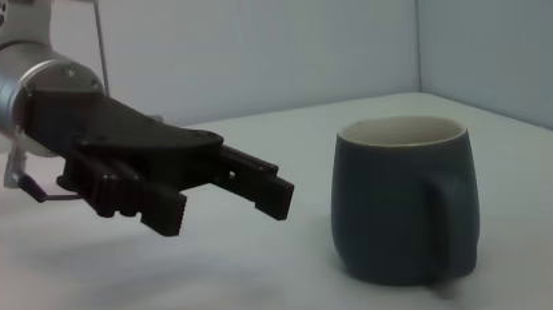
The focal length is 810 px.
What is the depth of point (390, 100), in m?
0.962
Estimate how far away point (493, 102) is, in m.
0.875
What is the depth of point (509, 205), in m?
0.606
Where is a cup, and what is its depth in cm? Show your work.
Position in the image: (404, 201)
Edge pixels: (331, 201), (478, 201)
Span in pixels = 478 - 331 = 147 px
Actual span ~ 8.9 cm
Distance = focal length * actual span / span in pixels = 810 * 8.9 / 147 = 49.0 cm
